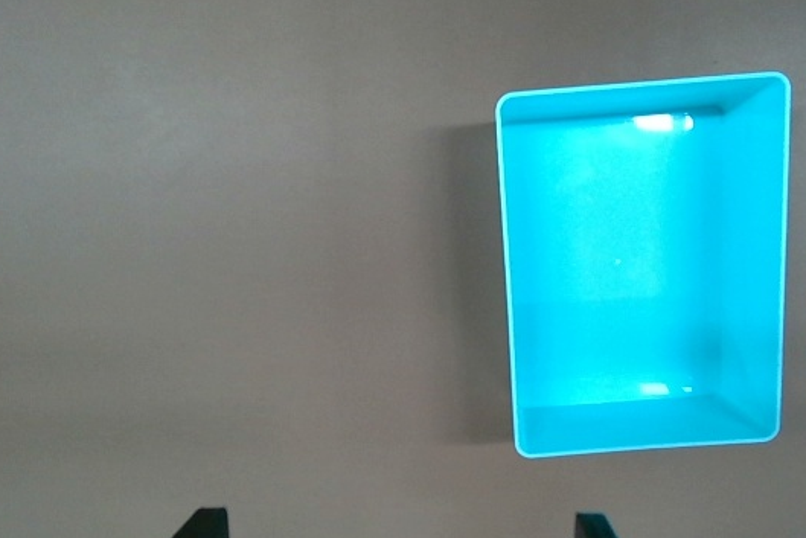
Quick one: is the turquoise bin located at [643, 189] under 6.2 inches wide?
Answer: No
